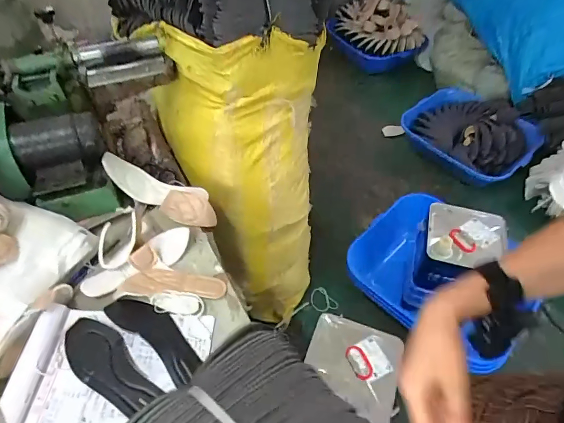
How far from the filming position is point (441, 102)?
1.85m

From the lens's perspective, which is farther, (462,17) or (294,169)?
(462,17)

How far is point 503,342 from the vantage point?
0.40m

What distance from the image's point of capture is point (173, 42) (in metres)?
0.85

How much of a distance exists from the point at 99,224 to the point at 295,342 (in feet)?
2.79

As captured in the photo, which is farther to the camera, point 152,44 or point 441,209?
point 441,209

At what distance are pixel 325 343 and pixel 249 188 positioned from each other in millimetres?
463

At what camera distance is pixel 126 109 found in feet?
3.58

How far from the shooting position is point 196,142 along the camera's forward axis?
35.89 inches

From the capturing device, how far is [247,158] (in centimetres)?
87.8

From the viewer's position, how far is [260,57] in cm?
78.0

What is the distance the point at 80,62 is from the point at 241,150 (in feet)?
1.30

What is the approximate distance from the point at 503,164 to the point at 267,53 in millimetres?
1424

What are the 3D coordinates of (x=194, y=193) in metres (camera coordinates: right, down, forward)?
(-0.196, -0.041, 0.861)

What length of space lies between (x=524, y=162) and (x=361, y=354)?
126.1 cm

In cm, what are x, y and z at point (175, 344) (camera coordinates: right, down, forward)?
(-18.4, 23.1, 66.6)

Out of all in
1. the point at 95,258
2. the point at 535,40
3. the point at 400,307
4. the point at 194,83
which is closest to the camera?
the point at 95,258

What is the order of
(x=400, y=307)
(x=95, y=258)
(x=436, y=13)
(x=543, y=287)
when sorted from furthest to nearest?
1. (x=436, y=13)
2. (x=400, y=307)
3. (x=95, y=258)
4. (x=543, y=287)

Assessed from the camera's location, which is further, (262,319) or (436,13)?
(436,13)

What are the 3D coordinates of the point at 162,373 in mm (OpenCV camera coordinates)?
(-195, 264, 626)

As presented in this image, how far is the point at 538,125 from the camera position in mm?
1689

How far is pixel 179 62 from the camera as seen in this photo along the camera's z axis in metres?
0.87

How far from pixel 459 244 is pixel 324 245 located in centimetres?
53.0
